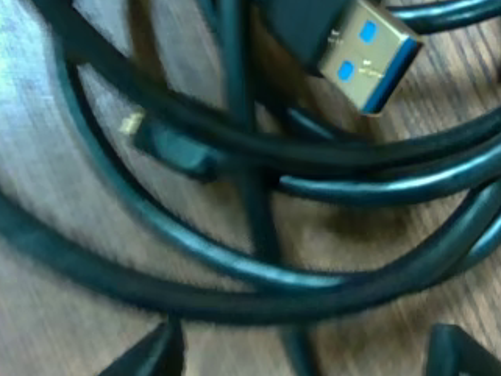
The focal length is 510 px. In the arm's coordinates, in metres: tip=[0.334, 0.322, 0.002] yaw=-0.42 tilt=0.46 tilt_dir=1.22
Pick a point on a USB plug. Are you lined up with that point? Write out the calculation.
USB plug: at (353, 46)
Going straight down, the gripper lands at: (313, 325)
Error right in the picture: about 0.007 m
Error up in the picture: about 0.053 m
Picture right, in the arm's axes = (cos(yaw), sin(yaw)) = (cos(-0.42), sin(-0.42)) = (0.913, -0.408)
Picture up, in the arm's axes = (-sin(yaw), cos(yaw)) = (0.408, 0.913)
Move = error right * picture right + error up * picture up = 0.007 * (0.913, -0.408) + 0.053 * (0.408, 0.913) = (0.028, 0.046) m
Goal = tip + move = (0.334, 0.322) + (0.028, 0.046) = (0.362, 0.368) m
Length of the move = sqrt(0.028^2 + 0.046^2) = 0.054 m
Lined up (within 0.02 m)? 0.054 >= 0.02, so no
